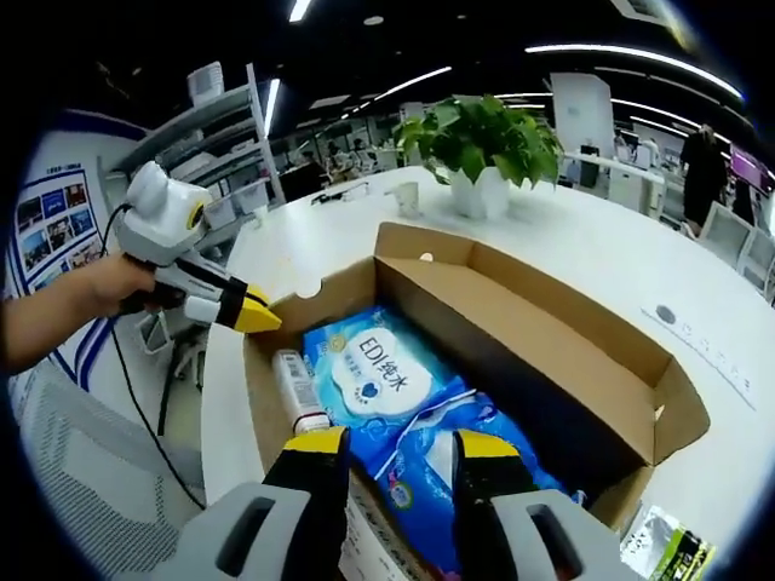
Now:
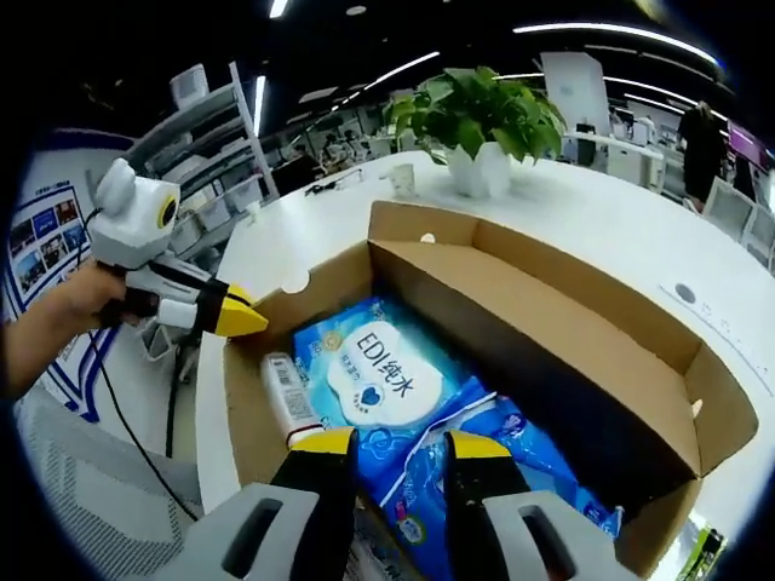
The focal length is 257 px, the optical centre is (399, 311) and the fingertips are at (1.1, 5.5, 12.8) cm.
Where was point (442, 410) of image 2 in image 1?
[428, 401]
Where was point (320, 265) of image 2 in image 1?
[331, 275]
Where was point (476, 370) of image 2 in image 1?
[461, 372]
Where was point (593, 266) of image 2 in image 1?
[578, 291]
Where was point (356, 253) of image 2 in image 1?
[363, 267]
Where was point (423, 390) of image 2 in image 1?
[414, 386]
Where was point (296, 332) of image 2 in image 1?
[305, 332]
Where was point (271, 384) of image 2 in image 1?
[283, 376]
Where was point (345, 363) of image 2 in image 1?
[348, 362]
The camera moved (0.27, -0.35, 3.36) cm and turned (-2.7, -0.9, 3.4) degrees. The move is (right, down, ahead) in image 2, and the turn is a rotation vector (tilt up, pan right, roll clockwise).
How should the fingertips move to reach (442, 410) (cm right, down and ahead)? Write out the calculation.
Match in image 1: (428, 401)
Lens distortion: small
Without the rotation = (428, 401) rotated by (2.7, 0.9, -3.4) degrees = (436, 386)
Disparity in y = 386 - 410 = -24 px
Pixels from centre = 386 - 311 = 75 px
Depth = (focal length * move down - pixels from centre * move ahead) / disparity = (257 * (-0.35) - 75 * 3.36) / (-24) = (-89.95 - 252) / (-24) = -341.95 / (-24) = 14.2 cm
Right of the camera ~ 2.5 cm
Down from the camera ~ 5.8 cm
Offset = (right, down, depth) - fingertips = (2.5, 5.8, 14.2) - (1.1, 5.5, 12.8) = (1.4, 0.3, 1.4) cm
Between the fingers? maybe
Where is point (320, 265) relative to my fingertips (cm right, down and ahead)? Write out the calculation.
Match in image 1: (331, 275)
Lens distortion: too large to triangulate
Depth by eye ~ 21.5 cm
Right of the camera ~ -6.9 cm
Down from the camera ~ -4.0 cm
Offset = (right, down, depth) - fingertips = (-6.9, -4.0, 21.5) - (1.1, 5.5, 12.8) = (-8.0, -9.5, 8.7) cm
Between the fingers? no
